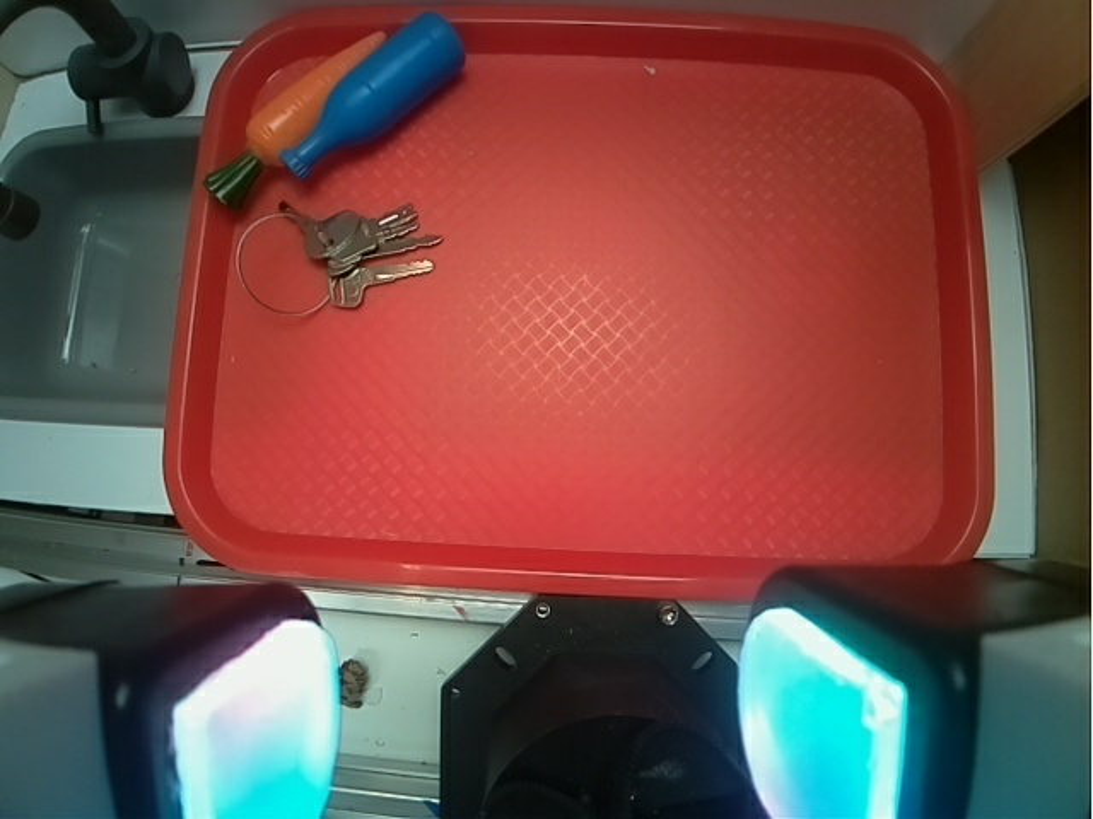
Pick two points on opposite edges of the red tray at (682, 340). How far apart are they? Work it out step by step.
Real size ≈ 42.1 cm
Edges: (182, 287), (986, 316)
Size in the image = √((986 − 182)² + (316 − 287)²) = 805 px
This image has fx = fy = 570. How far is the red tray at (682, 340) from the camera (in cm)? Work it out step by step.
Distance from the camera = focal length × real size ÷ size in the image = 570 × 42.1 ÷ 805 = 29.8 cm
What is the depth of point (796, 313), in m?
0.289
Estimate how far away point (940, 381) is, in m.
0.282
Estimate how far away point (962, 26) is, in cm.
27.9
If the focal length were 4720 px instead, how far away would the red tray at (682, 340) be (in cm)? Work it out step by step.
Distance from the camera = focal length × real size ÷ size in the image = 4720 × 42.1 ÷ 805 = 246.8 cm
